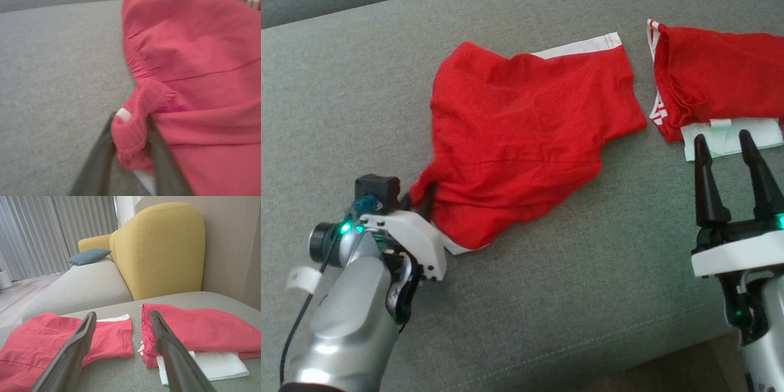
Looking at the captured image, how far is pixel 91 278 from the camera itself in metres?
0.88

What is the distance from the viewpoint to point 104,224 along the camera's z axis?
3.44m

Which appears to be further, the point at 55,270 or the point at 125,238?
the point at 55,270

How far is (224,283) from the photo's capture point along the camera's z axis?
21.01 inches

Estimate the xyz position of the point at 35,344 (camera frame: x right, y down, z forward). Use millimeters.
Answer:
(-167, 87, 216)

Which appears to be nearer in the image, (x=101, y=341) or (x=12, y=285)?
(x=101, y=341)

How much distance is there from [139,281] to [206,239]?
0.32m

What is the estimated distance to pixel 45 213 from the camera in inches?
122.02

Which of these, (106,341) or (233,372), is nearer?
(233,372)

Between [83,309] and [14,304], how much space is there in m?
1.77

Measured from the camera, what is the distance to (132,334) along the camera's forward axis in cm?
29.3

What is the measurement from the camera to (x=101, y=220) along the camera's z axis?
3406 mm

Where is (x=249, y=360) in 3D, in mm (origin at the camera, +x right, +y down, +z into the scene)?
(195, 108, 215)

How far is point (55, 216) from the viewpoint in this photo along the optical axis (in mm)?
3154

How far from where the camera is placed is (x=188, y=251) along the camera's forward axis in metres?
0.55

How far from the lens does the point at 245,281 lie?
0.46 metres

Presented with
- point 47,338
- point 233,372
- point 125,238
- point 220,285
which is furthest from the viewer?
point 125,238

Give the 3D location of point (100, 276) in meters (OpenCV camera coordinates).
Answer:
(-0.207, -0.116, 0.903)

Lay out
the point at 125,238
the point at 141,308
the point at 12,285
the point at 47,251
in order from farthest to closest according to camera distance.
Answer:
the point at 47,251
the point at 12,285
the point at 125,238
the point at 141,308

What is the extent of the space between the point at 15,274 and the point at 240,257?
14.828 ft

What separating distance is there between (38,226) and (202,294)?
3.98 m

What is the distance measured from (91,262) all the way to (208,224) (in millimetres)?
1375

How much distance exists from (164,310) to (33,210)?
4.10 m
